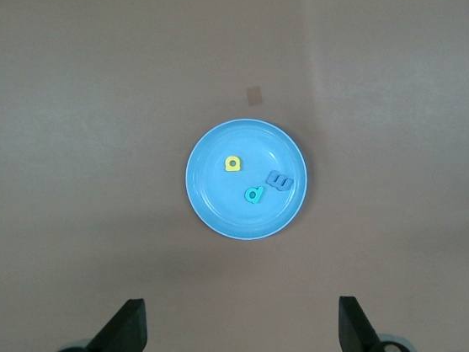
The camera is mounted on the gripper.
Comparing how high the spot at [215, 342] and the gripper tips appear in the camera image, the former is lower.
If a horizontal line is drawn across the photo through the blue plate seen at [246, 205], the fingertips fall below it.
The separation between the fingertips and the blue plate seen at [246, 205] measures 39.2cm.
